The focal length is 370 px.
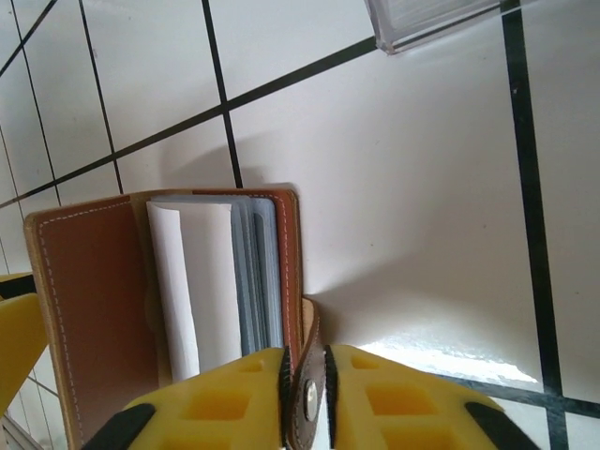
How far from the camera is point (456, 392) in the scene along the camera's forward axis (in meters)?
0.07

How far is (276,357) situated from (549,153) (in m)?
0.08

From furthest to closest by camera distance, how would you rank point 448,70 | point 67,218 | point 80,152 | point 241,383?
point 80,152
point 67,218
point 448,70
point 241,383

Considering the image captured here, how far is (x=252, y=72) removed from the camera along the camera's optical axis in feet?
0.44

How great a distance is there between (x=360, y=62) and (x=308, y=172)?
0.04 meters

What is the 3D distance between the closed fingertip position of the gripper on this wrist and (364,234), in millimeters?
44

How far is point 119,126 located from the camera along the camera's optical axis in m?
0.20

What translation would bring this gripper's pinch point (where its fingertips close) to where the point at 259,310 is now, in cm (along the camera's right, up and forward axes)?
(-1.7, 0.5, 4.0)

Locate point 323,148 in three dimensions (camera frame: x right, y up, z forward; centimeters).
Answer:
(0.8, 2.6, 12.0)

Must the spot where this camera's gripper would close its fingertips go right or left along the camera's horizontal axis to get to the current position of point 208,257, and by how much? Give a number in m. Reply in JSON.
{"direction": "left", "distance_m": 0.034}

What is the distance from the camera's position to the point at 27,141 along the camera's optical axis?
0.29 m

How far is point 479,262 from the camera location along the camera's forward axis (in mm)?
97

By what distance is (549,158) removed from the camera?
0.273ft

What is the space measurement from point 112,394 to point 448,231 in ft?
0.42

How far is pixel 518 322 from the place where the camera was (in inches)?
3.67

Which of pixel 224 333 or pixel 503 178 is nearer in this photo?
pixel 503 178

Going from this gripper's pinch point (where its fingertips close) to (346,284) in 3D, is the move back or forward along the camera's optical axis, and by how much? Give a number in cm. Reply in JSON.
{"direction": "forward", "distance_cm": 3.1}

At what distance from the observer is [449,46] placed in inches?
3.61

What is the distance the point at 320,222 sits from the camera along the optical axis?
127 millimetres

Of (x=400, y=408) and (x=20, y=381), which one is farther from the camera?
(x=20, y=381)

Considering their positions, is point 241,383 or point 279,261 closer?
point 241,383

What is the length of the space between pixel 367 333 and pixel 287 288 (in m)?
0.03

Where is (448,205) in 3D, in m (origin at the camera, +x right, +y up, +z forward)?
(0.040, 0.006, 0.099)

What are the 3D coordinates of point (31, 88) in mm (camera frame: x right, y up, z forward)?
(-196, 103, 268)

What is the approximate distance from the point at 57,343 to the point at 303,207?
9.0 cm

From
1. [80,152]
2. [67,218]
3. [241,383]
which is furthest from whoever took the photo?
[80,152]

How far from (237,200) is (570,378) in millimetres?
106
